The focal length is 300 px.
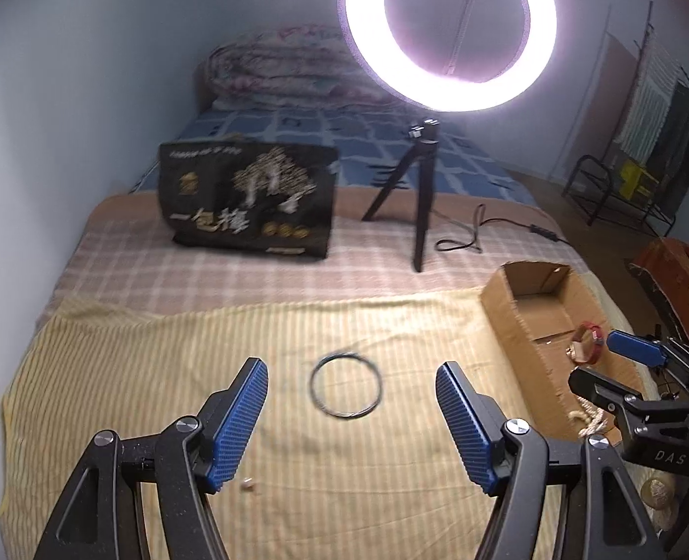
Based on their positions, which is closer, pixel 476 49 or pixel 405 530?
pixel 405 530

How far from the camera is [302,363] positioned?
29.5 cm

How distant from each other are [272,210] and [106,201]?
14.04 inches

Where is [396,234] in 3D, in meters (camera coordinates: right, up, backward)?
(0.080, 0.072, -0.467)

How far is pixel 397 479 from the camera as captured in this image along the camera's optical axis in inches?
8.76

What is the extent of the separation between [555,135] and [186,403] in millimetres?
2335

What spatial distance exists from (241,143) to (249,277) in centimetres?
16.2

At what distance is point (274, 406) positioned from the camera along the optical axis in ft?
0.850

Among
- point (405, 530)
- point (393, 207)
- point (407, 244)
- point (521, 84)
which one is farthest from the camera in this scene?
point (393, 207)

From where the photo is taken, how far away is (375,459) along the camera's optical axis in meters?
0.234

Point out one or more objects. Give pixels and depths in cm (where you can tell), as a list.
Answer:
- yellow striped cloth (149, 369): 25.5 cm
- thin dark wire hoop bangle (346, 387)
- black printed gift bag (248, 202): 35.1 cm
- glowing white ring lamp (452, 43)

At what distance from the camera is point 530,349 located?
0.269 m

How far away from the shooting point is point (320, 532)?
0.184m

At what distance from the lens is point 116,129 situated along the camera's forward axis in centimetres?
42.3

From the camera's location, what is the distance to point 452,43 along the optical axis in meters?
0.245

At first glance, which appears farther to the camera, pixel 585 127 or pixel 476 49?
pixel 585 127

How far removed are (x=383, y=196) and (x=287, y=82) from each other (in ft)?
2.412

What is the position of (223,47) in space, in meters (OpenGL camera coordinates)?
(-0.391, 0.751, -0.713)
